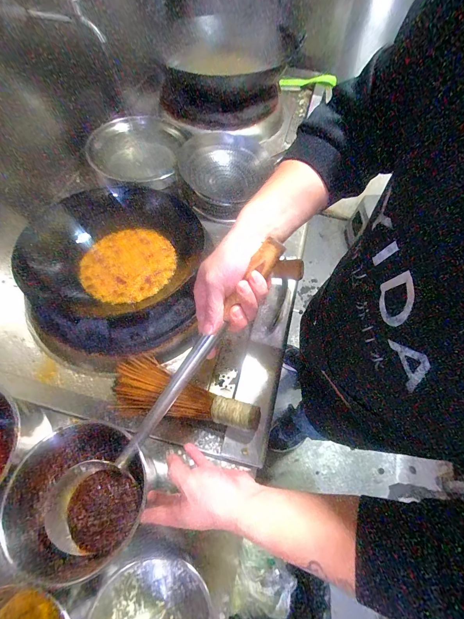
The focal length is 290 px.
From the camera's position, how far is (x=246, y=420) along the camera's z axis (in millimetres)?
484

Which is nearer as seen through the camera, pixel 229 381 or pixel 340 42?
pixel 229 381

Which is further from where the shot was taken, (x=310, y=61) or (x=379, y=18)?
(x=379, y=18)

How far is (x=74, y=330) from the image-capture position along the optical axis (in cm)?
56.7

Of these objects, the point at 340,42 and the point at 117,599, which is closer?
the point at 117,599

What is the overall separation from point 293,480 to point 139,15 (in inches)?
58.86

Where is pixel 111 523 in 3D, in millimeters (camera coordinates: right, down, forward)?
(-174, 310, 422)

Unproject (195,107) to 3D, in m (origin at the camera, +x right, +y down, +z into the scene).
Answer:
(-0.106, -0.586, 0.860)

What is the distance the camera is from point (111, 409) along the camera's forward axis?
0.541 meters

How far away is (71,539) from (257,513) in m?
0.289

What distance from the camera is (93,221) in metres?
0.700

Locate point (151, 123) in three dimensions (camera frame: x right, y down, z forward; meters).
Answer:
(-0.234, -0.543, 0.873)

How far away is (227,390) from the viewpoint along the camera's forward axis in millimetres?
618

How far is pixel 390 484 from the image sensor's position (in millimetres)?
1125

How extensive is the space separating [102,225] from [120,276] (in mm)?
149

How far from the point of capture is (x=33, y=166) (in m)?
0.797

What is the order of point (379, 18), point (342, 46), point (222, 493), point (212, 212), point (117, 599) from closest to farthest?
point (222, 493)
point (117, 599)
point (212, 212)
point (342, 46)
point (379, 18)

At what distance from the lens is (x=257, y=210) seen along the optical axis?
1.173 ft

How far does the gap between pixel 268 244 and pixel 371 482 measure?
3.993ft

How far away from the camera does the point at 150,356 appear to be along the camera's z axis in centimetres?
60.5

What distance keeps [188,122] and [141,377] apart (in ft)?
2.514

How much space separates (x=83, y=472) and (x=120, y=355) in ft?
0.675

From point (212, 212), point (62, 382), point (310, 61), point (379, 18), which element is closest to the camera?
point (62, 382)
